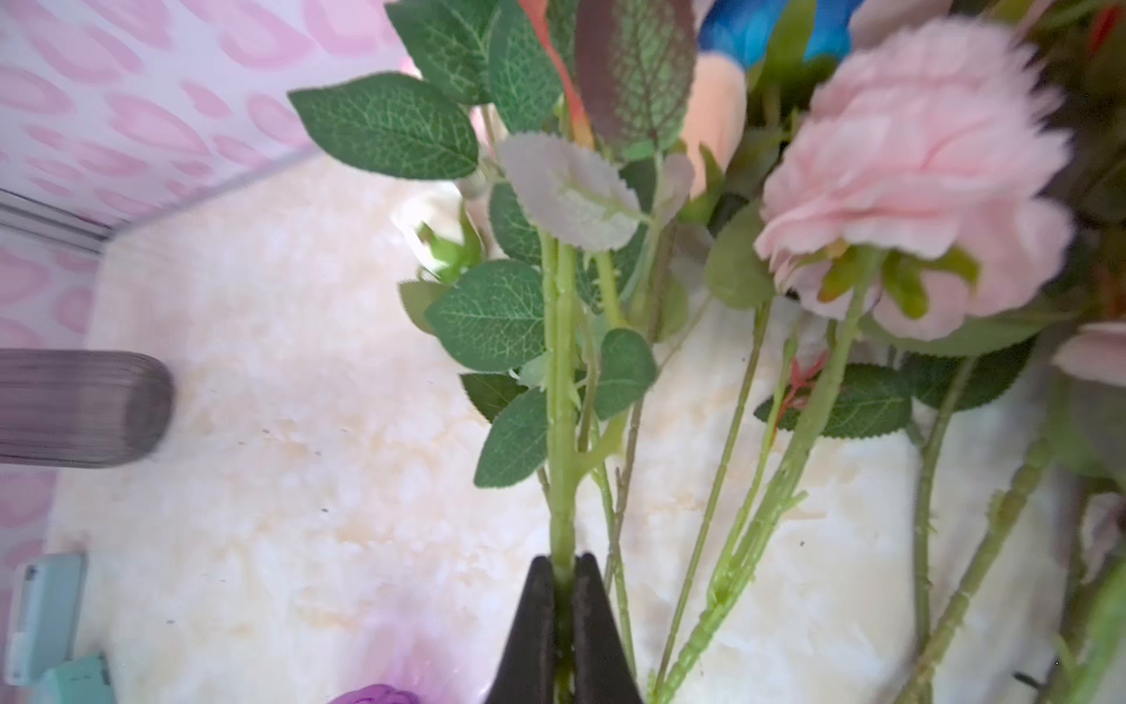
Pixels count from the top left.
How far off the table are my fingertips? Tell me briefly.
The drop is 119 mm.

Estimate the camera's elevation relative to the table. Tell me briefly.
It's 213 mm up.

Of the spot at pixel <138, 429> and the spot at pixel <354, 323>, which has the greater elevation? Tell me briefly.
The spot at pixel <138, 429> is higher.

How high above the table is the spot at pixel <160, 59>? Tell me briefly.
Its height is 89 mm.

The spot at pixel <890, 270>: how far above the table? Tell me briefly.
Its height is 59 mm.

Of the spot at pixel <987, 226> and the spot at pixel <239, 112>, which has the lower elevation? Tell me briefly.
It's the spot at pixel <239, 112>.

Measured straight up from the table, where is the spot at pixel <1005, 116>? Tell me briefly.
It's 89 mm up.

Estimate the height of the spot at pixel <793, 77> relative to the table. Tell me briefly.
Its height is 43 mm.

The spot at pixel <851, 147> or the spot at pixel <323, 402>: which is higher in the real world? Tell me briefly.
The spot at pixel <851, 147> is higher.

